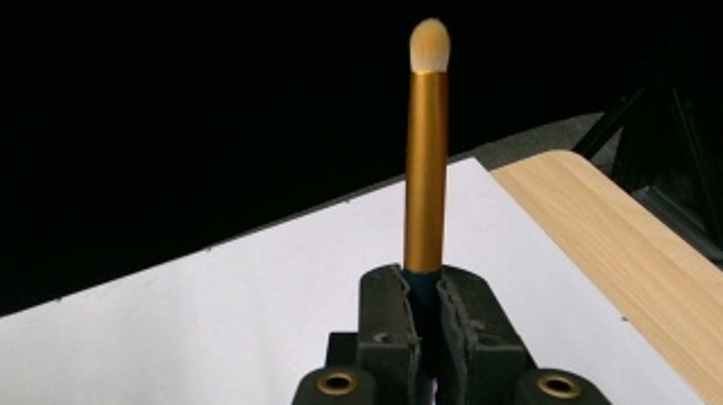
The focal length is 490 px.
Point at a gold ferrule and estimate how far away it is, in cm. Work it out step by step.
Pixel: (427, 154)
Endpoints: (424, 272), (429, 73)
Apparent span = √((429 - 424)² + (272 - 73)²) = 199 px
Real span ≈ 3.6 cm
Depth = focal length · real span / apparent span = 490 · 3.6 / 199 = 8.9 cm
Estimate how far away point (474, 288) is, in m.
0.09
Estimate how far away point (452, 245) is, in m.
0.38
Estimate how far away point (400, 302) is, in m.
0.09
